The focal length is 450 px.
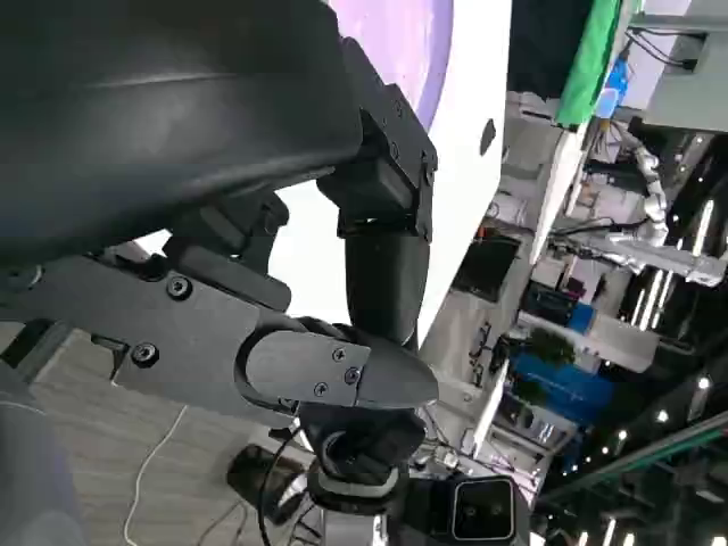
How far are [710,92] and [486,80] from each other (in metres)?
0.98

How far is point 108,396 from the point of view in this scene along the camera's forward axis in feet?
3.70

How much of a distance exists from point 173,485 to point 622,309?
4493 millimetres

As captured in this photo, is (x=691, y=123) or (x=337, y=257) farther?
(x=691, y=123)

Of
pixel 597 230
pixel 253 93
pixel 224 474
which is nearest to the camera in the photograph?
pixel 253 93

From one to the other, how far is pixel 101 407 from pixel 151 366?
1270 millimetres

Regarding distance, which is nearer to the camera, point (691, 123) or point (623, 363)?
point (691, 123)

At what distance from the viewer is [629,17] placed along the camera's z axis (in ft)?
3.92

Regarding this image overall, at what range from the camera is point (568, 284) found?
4787 mm

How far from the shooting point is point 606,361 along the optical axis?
15.098 ft

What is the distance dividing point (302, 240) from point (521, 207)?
2427 millimetres

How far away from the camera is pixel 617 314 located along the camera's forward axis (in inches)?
180.15

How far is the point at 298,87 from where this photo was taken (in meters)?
0.07

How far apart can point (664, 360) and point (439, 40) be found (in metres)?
4.96

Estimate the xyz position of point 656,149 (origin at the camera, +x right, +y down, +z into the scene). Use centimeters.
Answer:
(148.2, -65.0, 229.0)

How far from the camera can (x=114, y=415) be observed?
1.17 m

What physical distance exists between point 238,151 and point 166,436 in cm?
151.8

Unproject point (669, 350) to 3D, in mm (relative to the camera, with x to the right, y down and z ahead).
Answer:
(2904, 742, 4301)

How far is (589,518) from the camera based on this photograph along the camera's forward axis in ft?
13.89

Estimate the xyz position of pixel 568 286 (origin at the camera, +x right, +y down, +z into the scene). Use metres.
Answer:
(2.122, 0.122, 4.787)

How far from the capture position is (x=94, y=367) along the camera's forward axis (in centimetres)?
106.5

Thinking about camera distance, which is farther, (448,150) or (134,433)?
(134,433)

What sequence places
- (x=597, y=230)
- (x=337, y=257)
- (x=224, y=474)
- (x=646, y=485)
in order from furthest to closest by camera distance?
(x=646, y=485) → (x=597, y=230) → (x=224, y=474) → (x=337, y=257)
